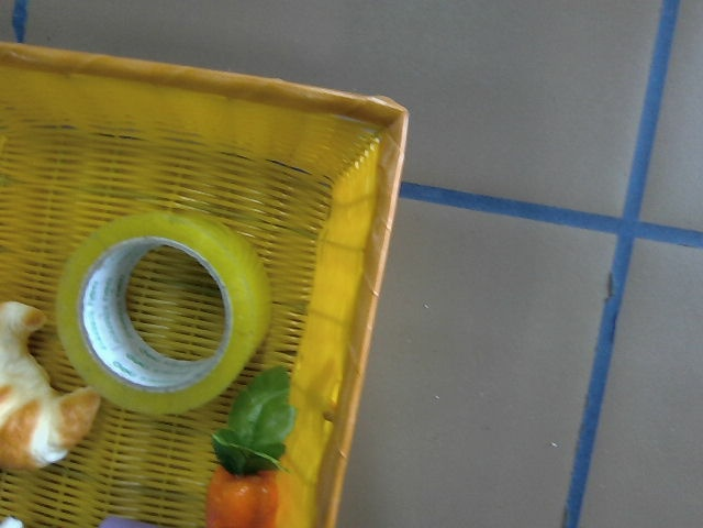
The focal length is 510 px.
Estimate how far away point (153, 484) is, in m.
0.322
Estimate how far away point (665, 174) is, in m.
0.309
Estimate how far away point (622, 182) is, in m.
0.310
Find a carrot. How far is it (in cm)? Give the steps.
Position in the image: (249, 448)
Endpoints: (213, 441), (281, 454)
Apparent span = √((281 - 213)² + (454 - 441)²) = 69 px
Physical span ≈ 3.9 cm
Distance = focal length × physical span / apparent span = 510 × 3.9 / 69 = 28.8 cm
